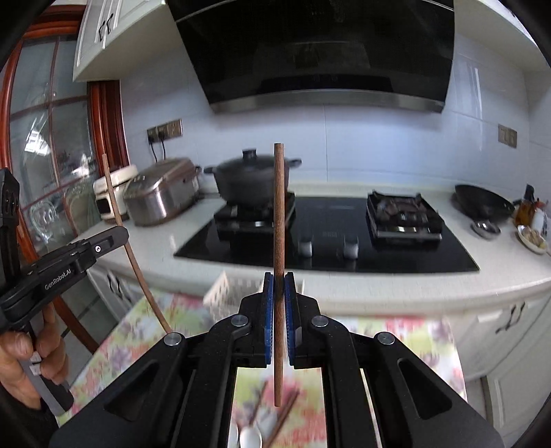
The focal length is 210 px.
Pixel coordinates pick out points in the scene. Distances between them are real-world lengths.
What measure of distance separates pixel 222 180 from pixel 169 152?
64.7 cm

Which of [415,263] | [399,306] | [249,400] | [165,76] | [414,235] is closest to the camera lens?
[249,400]

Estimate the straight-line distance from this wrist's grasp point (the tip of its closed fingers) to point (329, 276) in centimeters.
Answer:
31.0

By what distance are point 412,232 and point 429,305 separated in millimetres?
233

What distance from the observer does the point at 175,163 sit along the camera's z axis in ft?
2.497

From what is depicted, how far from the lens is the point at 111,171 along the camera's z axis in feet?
2.469

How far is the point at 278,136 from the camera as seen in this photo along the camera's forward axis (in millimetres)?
827

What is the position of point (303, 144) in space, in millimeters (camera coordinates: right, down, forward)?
(111, -341, 819)

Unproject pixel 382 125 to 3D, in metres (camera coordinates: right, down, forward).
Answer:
(0.417, -0.404, 0.698)

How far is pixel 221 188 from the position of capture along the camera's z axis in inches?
23.33

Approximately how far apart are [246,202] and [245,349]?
0.534m

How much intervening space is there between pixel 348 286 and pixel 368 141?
627 millimetres

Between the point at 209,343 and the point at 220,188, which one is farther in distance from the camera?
the point at 220,188

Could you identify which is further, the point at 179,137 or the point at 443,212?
the point at 179,137

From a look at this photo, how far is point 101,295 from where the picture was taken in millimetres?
802

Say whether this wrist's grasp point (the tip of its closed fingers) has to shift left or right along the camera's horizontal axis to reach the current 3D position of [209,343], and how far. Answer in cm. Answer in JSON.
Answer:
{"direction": "left", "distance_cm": 2.5}

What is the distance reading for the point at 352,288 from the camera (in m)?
0.374

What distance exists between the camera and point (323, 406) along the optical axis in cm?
25.1

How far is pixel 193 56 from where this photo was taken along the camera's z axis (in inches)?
20.50

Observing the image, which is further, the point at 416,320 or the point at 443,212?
the point at 443,212

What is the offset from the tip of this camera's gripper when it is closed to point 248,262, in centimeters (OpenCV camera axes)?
(-6.7, 4.2, 35.2)

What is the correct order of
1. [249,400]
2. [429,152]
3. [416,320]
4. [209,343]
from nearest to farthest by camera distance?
[209,343], [249,400], [416,320], [429,152]

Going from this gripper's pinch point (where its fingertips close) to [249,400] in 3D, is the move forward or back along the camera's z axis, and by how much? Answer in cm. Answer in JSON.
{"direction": "forward", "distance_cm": 14.2}

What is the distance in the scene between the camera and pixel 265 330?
0.077 metres

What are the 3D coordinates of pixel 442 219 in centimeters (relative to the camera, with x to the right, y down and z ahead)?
(45.5, -2.2, 45.3)

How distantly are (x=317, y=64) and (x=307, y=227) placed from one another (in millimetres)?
527

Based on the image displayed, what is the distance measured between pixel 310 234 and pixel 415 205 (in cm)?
33.9
